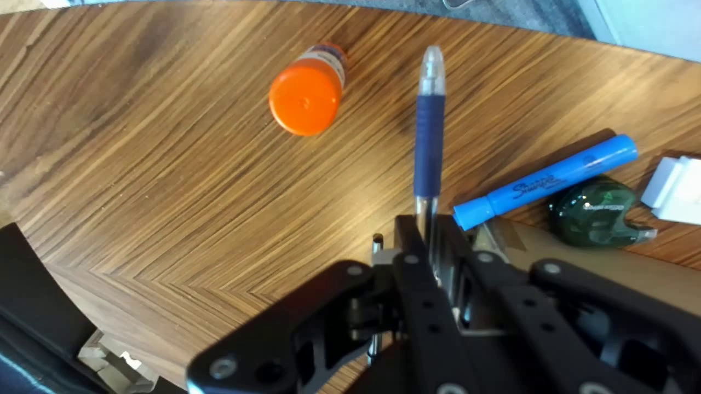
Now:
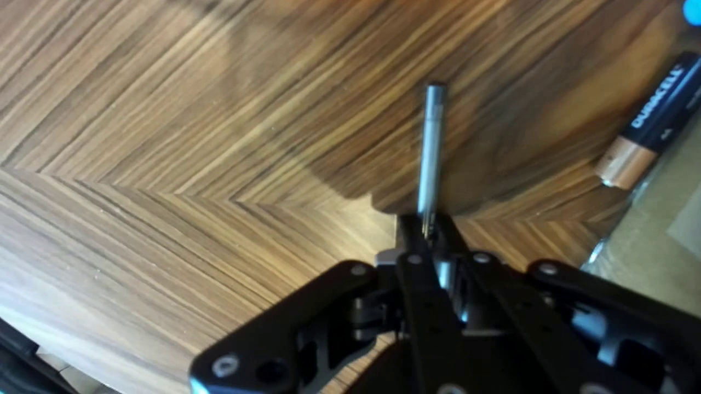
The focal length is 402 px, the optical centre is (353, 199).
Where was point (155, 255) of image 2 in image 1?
[209, 318]
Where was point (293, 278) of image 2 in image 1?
hidden
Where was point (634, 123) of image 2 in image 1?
hidden
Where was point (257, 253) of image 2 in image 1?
hidden
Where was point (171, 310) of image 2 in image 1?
hidden
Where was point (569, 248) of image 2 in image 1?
hidden
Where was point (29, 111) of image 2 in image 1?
[152, 255]
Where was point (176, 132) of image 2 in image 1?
[221, 263]
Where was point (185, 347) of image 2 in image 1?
hidden
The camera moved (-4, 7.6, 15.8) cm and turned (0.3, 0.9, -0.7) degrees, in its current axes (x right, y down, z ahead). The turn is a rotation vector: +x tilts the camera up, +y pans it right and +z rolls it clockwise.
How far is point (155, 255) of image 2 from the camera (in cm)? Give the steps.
In image 1: (209, 318)
Lens distortion: small
With the camera's turn undone = (209, 318) rotated by (-0.3, -0.9, 0.7) degrees = (200, 319)
Disparity in y = 319 - 255 = 64 px
Pixels from centre = 319 - 199 = 120 px
Depth = (focal length * move down - pixels from centre * move ahead) / disparity = (402 * 7.6 - 120 * 15.8) / 64 = (3055.2 - 1896) / 64 = 1159.2 / 64 = 18.1 cm
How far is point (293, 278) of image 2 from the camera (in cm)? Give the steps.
In image 1: hidden, so can't triangulate
Estimated depth ~ 18.1 cm
